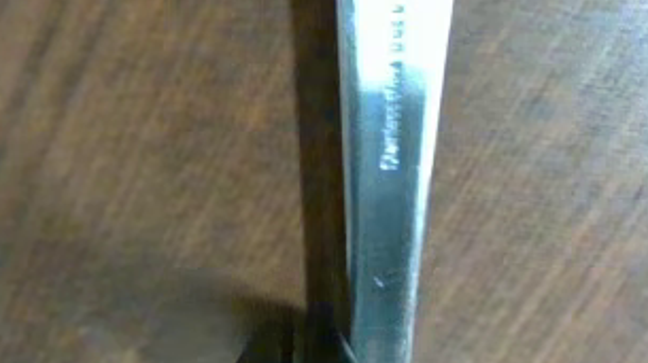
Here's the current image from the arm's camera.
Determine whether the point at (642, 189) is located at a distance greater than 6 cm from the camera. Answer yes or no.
Yes
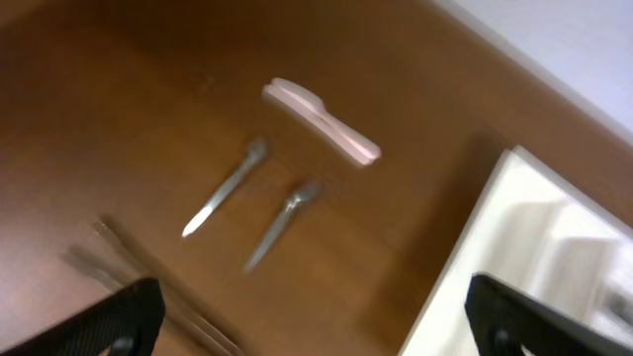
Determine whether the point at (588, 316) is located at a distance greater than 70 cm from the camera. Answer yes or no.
No
